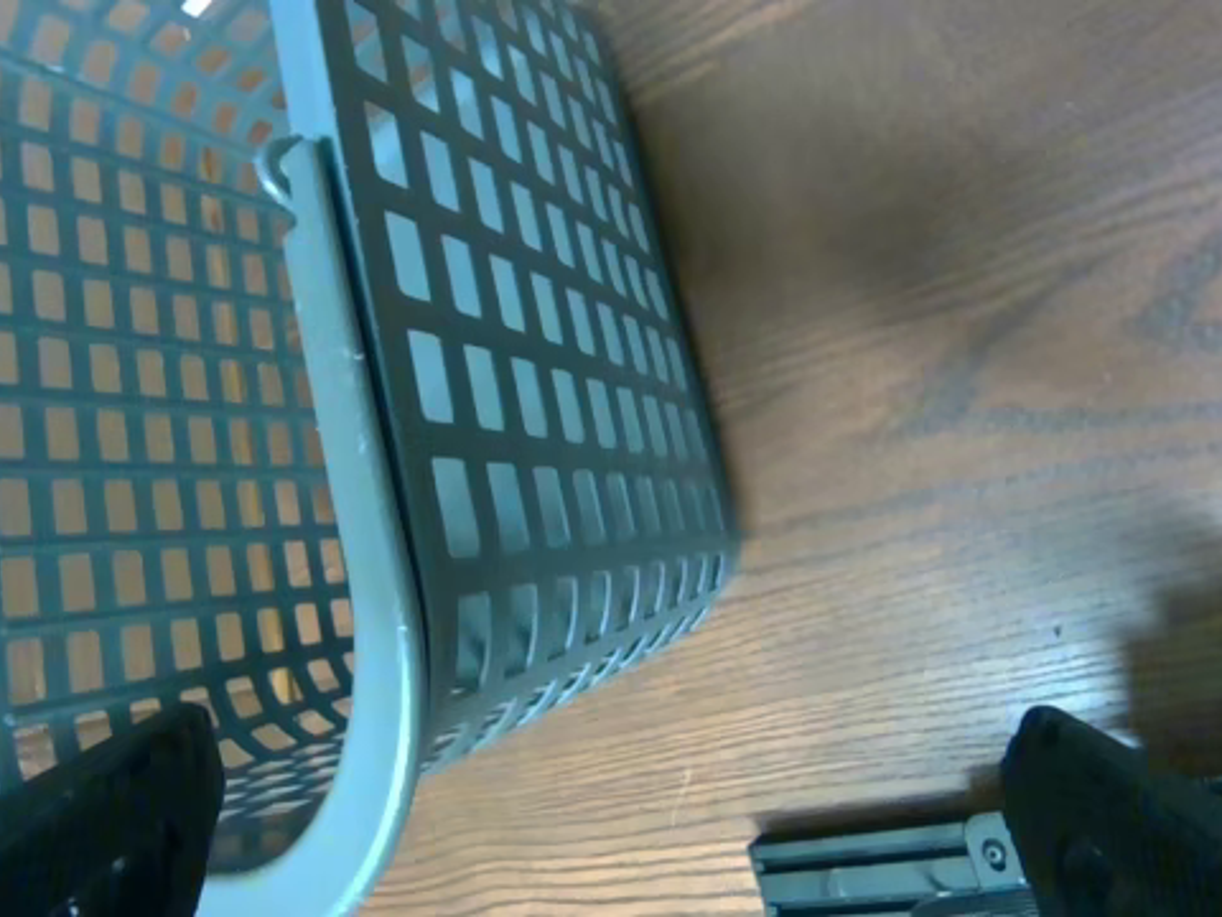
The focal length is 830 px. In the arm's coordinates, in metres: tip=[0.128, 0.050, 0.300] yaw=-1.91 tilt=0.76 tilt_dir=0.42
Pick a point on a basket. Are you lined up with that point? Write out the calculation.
Basket: at (306, 492)
Spot straight below the gripper: (996, 584)
Gap right in the picture ≈ -0.306 m
Gap up in the picture ≈ 0.038 m
Picture right, in the arm's axes = (cos(yaw), sin(yaw)) = (cos(-1.91), sin(-1.91)) = (-0.333, -0.943)
Picture up, in the arm's axes = (-sin(yaw), cos(yaw)) = (0.943, -0.333)
Move = gap right × picture right + gap up × picture up = -0.306 × (-0.333, -0.943) + 0.038 × (0.943, -0.333) = (0.138, 0.276) m
Target = tip + move = (0.128, 0.050) + (0.138, 0.276) = (0.266, 0.326) m
Length of the move = √(0.138² + 0.276²) = 0.309 m
Lined up (within 0.02 m)? 0.309 ≥ 0.02, so no
